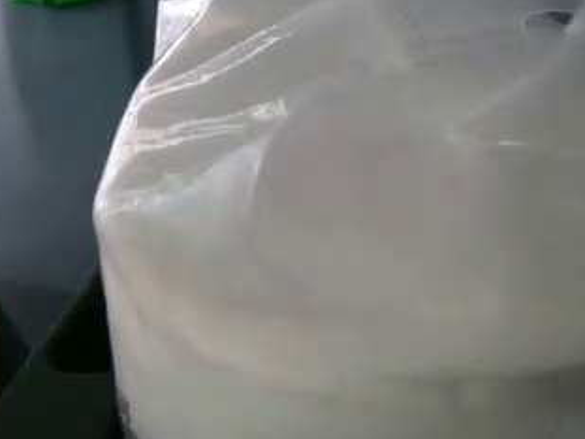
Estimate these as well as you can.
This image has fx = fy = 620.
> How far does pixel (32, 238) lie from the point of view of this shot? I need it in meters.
0.295 m or so.
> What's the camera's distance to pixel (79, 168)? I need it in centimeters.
The depth is 32.9 cm.
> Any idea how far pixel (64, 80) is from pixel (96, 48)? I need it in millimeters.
Around 39 mm.
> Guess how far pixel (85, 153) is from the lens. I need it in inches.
It's 13.3 in away.
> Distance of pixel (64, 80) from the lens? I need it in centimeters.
Depth: 38.2 cm.
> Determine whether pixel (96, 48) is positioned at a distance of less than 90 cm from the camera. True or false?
True
